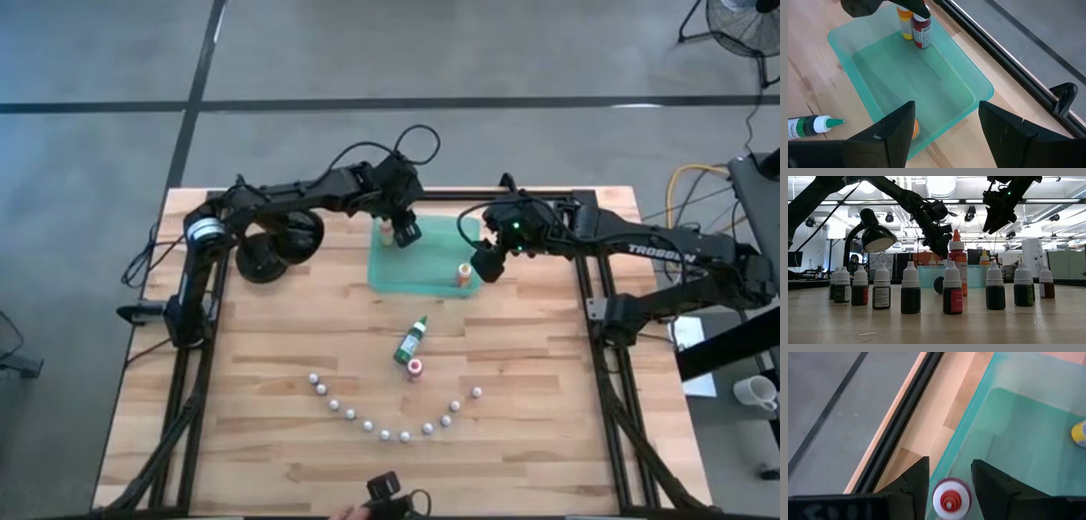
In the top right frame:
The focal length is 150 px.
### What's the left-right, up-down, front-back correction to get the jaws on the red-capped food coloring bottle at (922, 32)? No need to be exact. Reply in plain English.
Seen from the gripper's frame, the fingertips reach the red-capped food coloring bottle at (922, 32) by moving 39 millimeters to the left, 46 millimeters up and 205 millimeters forward.

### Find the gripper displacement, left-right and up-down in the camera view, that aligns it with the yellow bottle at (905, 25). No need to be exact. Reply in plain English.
The in-plane displacement between the gripper axis and the yellow bottle at (905, 25) amounts to 72 millimeters to the left and 58 millimeters up.

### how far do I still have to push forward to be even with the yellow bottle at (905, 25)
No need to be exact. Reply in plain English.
The axial distance from the jaws to the yellow bottle at (905, 25) is 224 millimeters.

